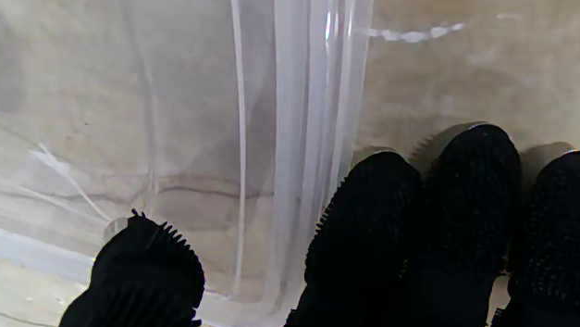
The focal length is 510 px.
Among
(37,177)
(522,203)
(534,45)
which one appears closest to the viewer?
(534,45)

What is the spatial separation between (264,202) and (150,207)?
0.036 m

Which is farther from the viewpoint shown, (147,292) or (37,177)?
(37,177)

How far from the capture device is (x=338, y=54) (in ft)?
0.327

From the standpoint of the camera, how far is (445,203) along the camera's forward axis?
0.102 metres

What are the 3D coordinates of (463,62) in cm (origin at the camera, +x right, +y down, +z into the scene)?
(3.2, -1.8, 9.1)

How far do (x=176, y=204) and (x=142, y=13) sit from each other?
5.1 centimetres

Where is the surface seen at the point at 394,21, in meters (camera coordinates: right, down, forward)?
(0.019, -0.025, 0.092)

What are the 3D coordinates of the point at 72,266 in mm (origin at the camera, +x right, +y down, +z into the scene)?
(-72, 35, 180)

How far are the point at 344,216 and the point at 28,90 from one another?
87mm

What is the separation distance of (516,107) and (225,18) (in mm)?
59

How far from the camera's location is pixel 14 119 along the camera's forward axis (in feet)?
0.480

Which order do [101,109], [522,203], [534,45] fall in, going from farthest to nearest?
[101,109] > [522,203] > [534,45]

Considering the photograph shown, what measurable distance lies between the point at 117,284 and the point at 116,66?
5.3 cm

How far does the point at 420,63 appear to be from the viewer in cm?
9.4

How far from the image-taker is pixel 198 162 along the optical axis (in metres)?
0.130

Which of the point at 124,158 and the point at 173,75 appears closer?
the point at 173,75

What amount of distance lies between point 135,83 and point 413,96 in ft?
0.210

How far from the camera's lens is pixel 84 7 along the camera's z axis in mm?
117

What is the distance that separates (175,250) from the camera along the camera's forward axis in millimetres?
105

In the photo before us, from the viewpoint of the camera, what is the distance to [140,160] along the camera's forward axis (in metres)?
0.138

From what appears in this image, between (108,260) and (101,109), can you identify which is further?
(101,109)

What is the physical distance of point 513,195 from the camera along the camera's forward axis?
0.102 metres
